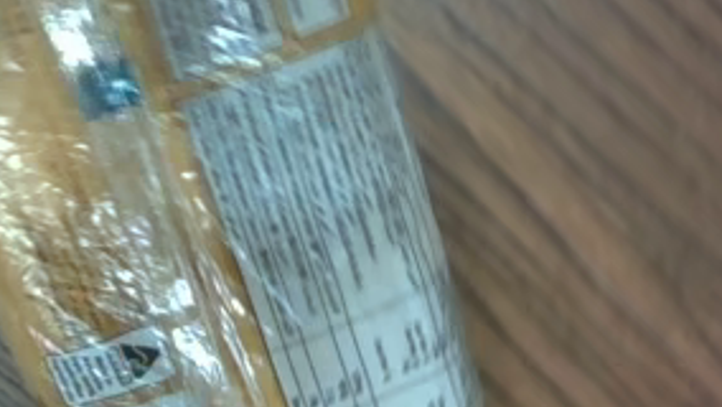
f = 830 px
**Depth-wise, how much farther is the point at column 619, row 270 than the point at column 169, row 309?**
~0.061 m

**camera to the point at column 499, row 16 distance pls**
~0.175 m

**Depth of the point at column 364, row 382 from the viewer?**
~0.150 m

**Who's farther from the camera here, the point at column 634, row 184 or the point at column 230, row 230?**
the point at column 634, row 184

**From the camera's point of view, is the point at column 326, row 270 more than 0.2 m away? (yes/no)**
no

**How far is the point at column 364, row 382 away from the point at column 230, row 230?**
~0.038 m

